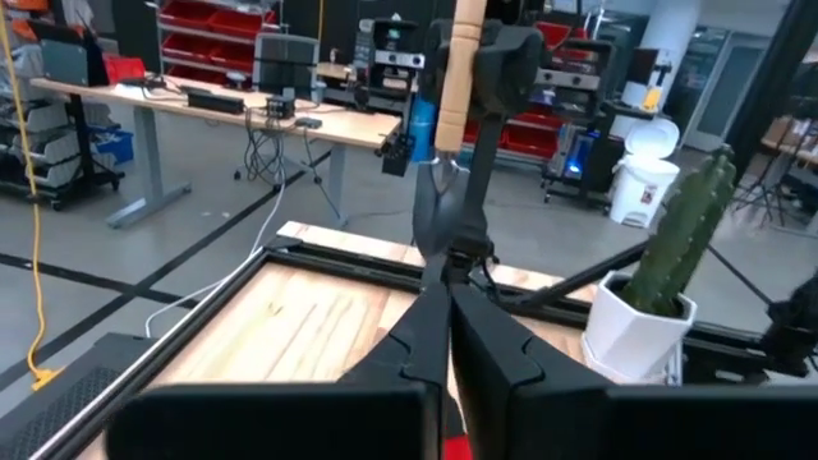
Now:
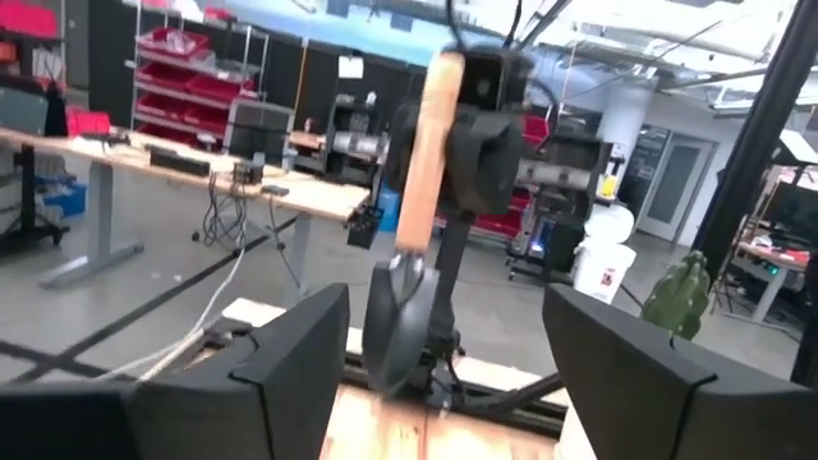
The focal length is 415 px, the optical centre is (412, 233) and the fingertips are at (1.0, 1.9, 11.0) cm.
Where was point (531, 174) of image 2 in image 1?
[548, 80]
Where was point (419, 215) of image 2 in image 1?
[453, 126]
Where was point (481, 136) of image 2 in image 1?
[504, 48]
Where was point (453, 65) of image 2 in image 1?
out of view
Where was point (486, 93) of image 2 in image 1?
[510, 3]
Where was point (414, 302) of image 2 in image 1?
[451, 191]
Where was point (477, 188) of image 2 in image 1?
[500, 94]
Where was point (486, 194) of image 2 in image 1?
[508, 99]
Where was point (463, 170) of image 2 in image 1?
[488, 79]
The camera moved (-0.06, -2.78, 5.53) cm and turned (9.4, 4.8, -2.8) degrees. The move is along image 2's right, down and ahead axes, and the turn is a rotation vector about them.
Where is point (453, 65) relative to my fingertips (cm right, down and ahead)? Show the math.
Match in image 1: out of view, so can't triangulate
Depth ≈ 19.4 cm
Right of the camera = (x - centre x) * depth / focal length = (453 - 412) * 19.4 / 415 = 1.9 cm
Down from the camera = (y - centre y) * depth / focal length = (65 - 233) * 19.4 / 415 = -7.9 cm
From the fingertips = (right, down, depth) - fingertips = (1.9, -7.9, 19.4) - (1.0, 1.9, 11.0) = (0.9, -9.8, 8.4) cm
Would closing now pinch that exact spot? no
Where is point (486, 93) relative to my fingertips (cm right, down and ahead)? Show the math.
Match in image 1: (510, 3)
Lens distortion: small
Corrected for the turn = (510, 3) rotated by (-9.4, -4.8, 2.8) degrees = (477, 92)
Shift in x = 477 - 486 = -9 px, too small to triangulate
Depth ≈ 28.6 cm
Right of the camera = (x - centre x) * depth / focal length = (486 - 412) * 28.6 / 415 = 5.1 cm
Down from the camera = (y - centre y) * depth / focal length = (93 - 233) * 28.6 / 415 = -9.6 cm
From the fingertips = (right, down, depth) - fingertips = (5.1, -9.6, 28.6) - (1.0, 1.9, 11.0) = (4.1, -11.5, 17.6) cm
Would closing now pinch that exact spot? no
